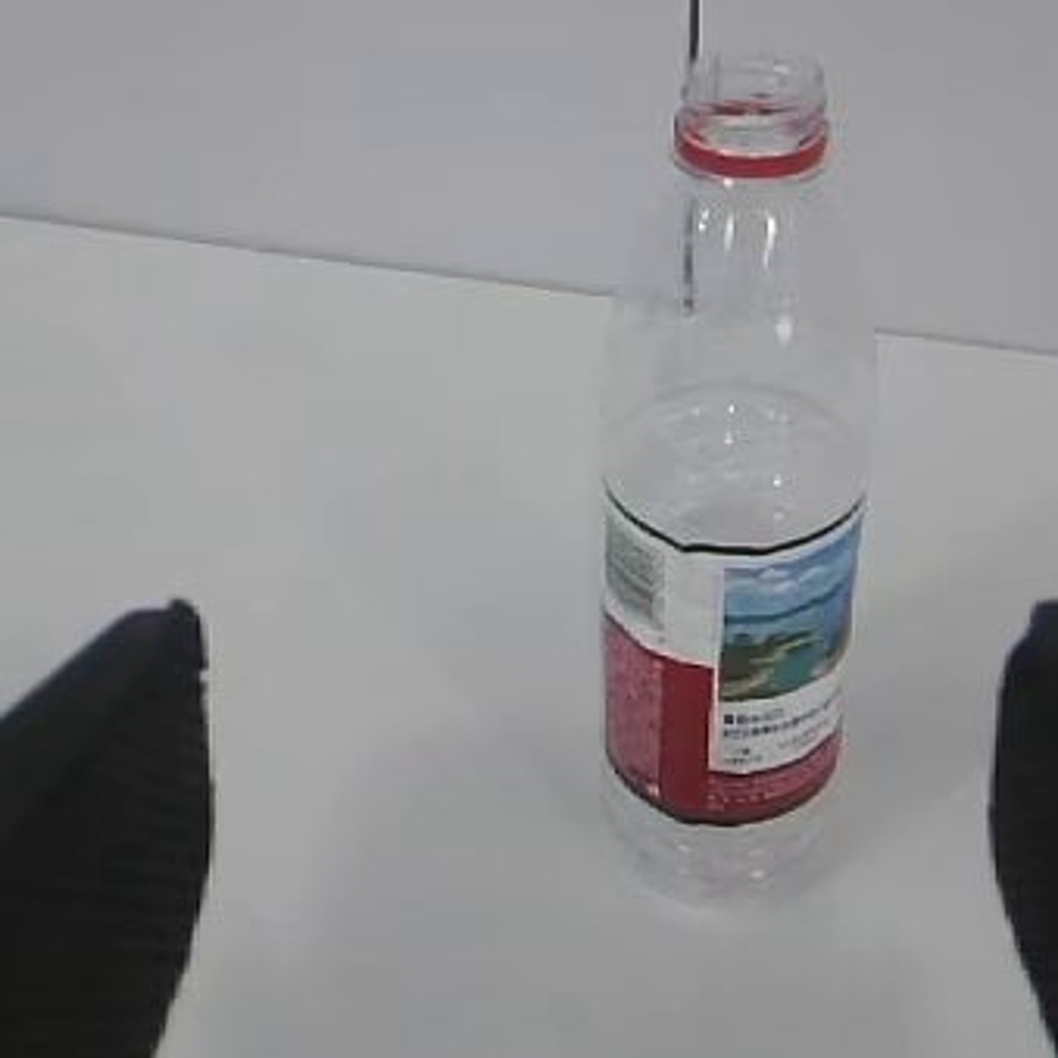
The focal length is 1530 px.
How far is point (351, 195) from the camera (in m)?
0.674
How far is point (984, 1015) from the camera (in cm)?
37.5
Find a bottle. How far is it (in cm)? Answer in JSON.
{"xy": [741, 351], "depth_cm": 32.0}
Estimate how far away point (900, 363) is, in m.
0.618
